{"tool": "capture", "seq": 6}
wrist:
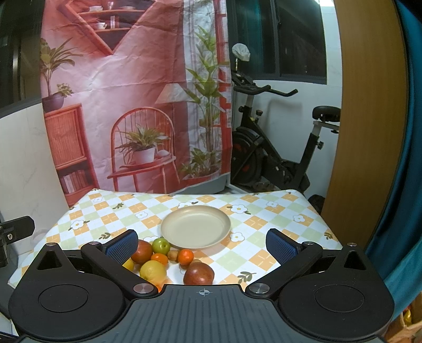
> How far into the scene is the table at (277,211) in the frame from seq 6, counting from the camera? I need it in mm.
617mm.
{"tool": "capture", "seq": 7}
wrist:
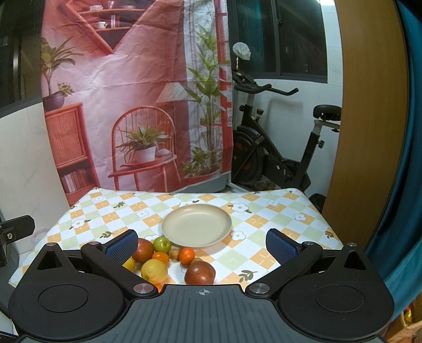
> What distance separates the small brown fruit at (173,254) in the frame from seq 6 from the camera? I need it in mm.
443mm.
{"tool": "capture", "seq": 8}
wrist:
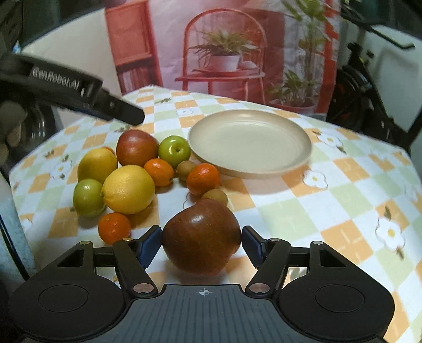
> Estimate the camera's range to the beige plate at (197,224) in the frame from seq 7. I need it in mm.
567mm.
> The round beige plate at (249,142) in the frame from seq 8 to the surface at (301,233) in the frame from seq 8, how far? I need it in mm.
177mm.
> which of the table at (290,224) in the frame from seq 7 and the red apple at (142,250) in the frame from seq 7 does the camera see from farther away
The table.
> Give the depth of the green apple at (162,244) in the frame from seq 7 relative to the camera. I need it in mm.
451mm.
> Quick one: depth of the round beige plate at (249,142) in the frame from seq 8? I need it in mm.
314mm.
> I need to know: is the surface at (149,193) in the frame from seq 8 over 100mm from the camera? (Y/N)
Y.
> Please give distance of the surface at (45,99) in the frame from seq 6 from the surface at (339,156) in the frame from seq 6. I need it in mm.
1407mm.
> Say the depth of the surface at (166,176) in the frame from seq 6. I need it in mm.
1283mm.
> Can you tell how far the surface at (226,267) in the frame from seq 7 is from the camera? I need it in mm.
424mm.
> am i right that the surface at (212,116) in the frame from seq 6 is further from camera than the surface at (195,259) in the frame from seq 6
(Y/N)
Y.
